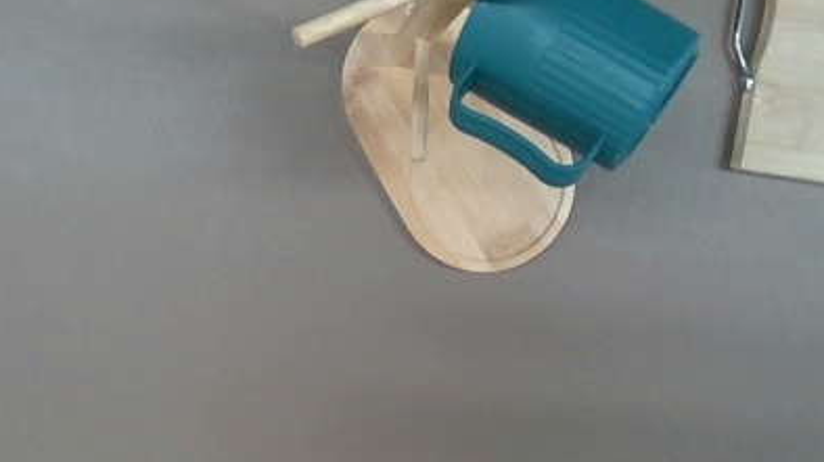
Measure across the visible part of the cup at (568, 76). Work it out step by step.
Physical size: about 9.8 cm
Endpoints: (470, 17), (649, 124)
Size in the image = sqrt((649 - 470)^2 + (124 - 17)^2) = 209 px
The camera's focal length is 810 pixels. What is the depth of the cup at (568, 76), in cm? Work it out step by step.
Distance = focal length * physical size / size in the image = 810 * 9.8 / 209 = 38.0 cm
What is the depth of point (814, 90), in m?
0.613
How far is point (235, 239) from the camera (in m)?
0.627
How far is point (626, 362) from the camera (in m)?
0.649
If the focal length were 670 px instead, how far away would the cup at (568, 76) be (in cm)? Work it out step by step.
Distance = focal length * physical size / size in the image = 670 * 9.8 / 209 = 31.4 cm
